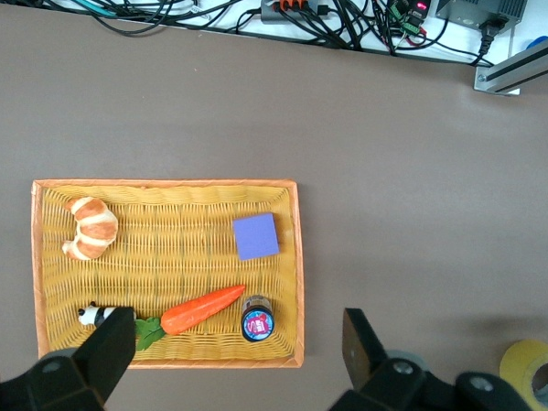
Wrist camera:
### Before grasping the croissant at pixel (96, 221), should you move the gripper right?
no

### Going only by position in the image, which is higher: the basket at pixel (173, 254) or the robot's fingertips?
the basket at pixel (173, 254)

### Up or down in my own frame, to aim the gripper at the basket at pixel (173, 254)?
down

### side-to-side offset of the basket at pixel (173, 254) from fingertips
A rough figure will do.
left: 5 inches

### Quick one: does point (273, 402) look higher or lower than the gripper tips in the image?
lower

